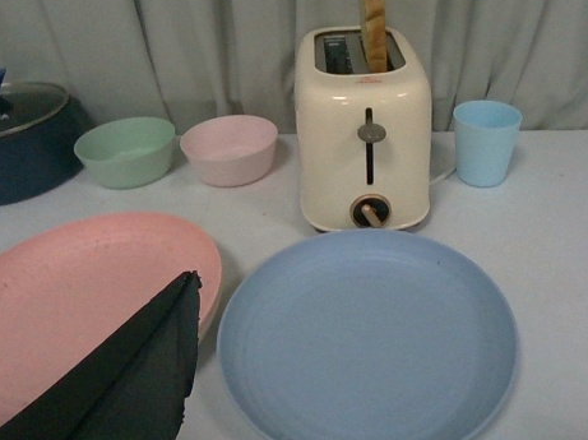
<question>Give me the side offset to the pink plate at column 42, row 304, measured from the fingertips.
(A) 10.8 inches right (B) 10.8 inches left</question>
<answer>B</answer>
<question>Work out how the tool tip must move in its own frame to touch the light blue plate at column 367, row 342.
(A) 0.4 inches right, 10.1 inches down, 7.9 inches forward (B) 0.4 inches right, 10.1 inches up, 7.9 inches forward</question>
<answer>A</answer>
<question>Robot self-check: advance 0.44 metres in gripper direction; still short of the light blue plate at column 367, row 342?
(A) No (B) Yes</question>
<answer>A</answer>
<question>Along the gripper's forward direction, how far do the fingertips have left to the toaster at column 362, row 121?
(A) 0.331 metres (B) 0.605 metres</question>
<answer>A</answer>
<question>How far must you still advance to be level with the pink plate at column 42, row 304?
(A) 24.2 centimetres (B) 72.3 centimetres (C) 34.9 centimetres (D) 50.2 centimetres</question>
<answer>A</answer>
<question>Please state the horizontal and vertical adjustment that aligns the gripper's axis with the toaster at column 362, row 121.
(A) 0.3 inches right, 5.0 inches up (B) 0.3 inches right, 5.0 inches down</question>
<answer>B</answer>
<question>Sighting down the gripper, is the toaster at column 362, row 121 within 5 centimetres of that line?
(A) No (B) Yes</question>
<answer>A</answer>
